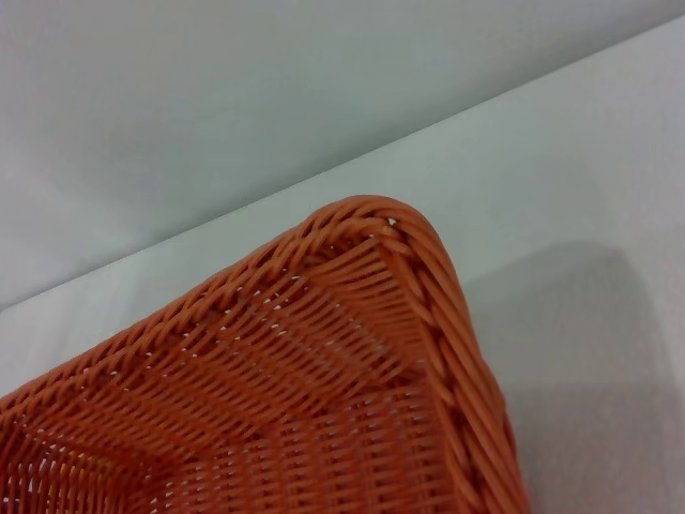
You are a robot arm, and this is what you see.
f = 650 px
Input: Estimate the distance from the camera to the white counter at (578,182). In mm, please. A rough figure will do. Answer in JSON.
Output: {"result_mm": 357}
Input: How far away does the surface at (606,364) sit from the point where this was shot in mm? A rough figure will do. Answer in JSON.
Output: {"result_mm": 294}
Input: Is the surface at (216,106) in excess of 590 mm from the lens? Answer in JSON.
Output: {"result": false}
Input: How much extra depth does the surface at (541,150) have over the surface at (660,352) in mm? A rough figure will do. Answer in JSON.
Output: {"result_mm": 105}
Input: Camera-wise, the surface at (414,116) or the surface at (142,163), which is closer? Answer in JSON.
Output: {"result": "surface at (414,116)"}
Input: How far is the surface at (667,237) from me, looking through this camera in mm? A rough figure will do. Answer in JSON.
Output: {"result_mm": 307}
